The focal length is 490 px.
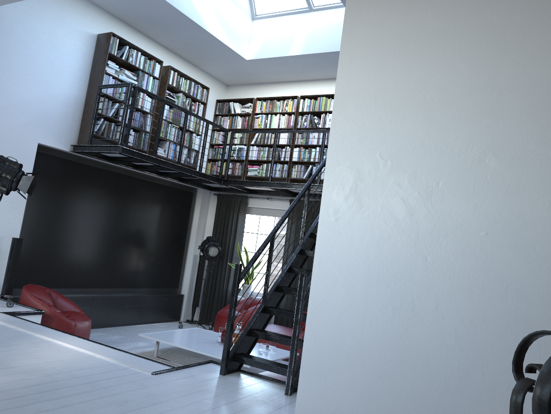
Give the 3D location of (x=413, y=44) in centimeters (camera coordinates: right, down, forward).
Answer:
(82, -96, 285)

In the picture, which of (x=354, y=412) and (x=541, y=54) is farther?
(x=354, y=412)

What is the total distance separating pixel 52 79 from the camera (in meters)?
6.25

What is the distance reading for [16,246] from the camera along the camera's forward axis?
5.80 meters

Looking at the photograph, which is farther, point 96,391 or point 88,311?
point 88,311

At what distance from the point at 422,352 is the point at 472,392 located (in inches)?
11.4

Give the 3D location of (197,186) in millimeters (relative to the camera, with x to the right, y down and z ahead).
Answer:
(-1413, -366, 8841)

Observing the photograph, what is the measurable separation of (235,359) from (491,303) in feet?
6.76

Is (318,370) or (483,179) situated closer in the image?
(483,179)

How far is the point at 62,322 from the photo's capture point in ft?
17.9

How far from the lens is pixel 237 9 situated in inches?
302

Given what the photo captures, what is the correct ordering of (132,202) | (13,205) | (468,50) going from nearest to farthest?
(468,50) → (13,205) → (132,202)

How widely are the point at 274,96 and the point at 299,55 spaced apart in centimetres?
147

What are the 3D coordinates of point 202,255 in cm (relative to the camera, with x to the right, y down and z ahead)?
(-124, 83, 833)

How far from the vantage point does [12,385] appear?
287cm

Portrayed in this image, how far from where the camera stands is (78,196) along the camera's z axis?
22.6ft

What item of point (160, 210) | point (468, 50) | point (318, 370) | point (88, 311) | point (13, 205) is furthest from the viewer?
point (160, 210)

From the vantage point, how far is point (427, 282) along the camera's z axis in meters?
2.63

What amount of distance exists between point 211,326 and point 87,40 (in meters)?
4.92

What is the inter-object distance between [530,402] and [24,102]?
6.04m

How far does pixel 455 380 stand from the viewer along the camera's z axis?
98.3 inches

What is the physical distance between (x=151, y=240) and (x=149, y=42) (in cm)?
322

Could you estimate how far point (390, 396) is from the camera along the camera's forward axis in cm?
264
